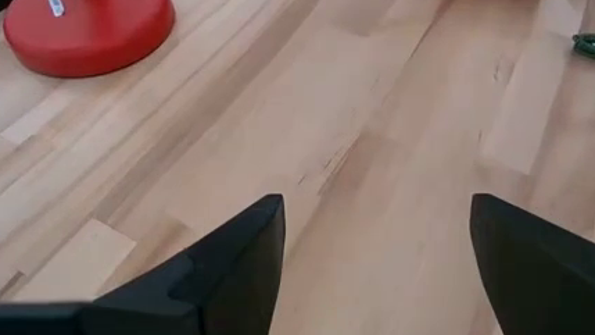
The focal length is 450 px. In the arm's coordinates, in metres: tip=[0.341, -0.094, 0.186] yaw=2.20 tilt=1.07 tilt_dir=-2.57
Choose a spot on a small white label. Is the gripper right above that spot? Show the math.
Small white label: pixel (54, 2)
Spot straight below the gripper: below the image
Offset right in the image ≈ -0.266 m
Offset up in the image ≈ 0.314 m
Image right, in the arm's axes = (cos(yaw), sin(yaw)) = (cos(2.20), sin(2.20)) = (-0.589, 0.808)
Image up, in the arm's axes = (-sin(yaw), cos(yaw)) = (-0.808, -0.589)
Move = offset right × image right + offset up × image up = -0.266 × (-0.589, 0.808) + 0.314 × (-0.808, -0.589) = (-0.097, -0.400) m
Goal = tip + move = (0.341, -0.094) + (-0.097, -0.400) = (0.244, -0.494) m
Length of the move = √((-0.097)² + (-0.400)²) = 0.412 m
Lined up (within 0.02 m)? 0.412 ≥ 0.02, so no
